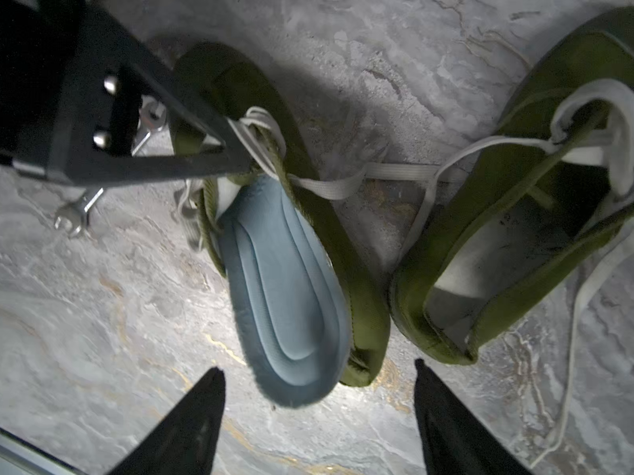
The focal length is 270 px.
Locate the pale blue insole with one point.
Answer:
(286, 287)

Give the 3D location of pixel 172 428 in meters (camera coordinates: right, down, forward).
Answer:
(-0.037, 0.045, 0.069)

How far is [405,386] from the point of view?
227 mm

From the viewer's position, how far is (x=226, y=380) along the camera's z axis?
242mm

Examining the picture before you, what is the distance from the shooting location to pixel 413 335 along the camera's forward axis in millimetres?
173

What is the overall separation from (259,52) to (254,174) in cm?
14.4

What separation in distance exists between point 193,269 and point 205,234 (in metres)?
0.10

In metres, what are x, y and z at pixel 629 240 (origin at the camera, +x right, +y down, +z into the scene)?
(0.250, 0.002, 0.209)

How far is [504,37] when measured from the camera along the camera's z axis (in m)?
0.22

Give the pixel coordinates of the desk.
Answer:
[75, 329]

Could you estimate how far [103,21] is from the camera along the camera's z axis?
0.378 ft

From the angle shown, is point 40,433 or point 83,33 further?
point 40,433

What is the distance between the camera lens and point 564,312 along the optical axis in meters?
0.21

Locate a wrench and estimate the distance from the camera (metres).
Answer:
(75,214), 0.253 metres

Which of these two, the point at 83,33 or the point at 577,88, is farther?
the point at 577,88

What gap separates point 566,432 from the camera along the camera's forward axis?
213 millimetres

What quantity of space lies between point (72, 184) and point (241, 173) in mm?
71

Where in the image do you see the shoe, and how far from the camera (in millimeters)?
(365, 316), 179 millimeters

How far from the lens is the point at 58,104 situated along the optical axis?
10.5 centimetres

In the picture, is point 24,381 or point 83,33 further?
point 24,381

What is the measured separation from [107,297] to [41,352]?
3.37 inches
